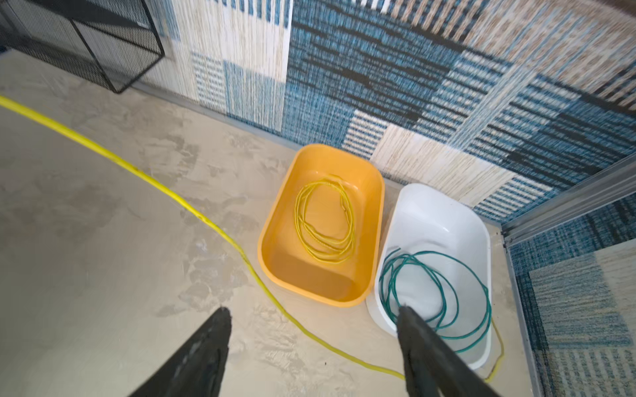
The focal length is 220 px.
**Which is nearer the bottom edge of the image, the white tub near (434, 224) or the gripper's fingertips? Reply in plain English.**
The gripper's fingertips are nearer the bottom of the image than the white tub near (434, 224).

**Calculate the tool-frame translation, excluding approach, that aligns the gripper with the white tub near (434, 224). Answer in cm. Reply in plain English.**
To line the gripper up with the white tub near (434, 224) in its own frame, it should move 23.9 cm right and 15.7 cm down.

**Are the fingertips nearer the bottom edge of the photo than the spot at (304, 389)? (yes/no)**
No.

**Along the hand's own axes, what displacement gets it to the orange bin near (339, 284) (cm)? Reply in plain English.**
It's 4.1 cm right, 18.5 cm down and 19.2 cm forward.

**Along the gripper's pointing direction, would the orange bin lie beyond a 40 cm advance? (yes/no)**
no

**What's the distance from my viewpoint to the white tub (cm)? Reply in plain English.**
It's roughly 44.0 cm from the lens.

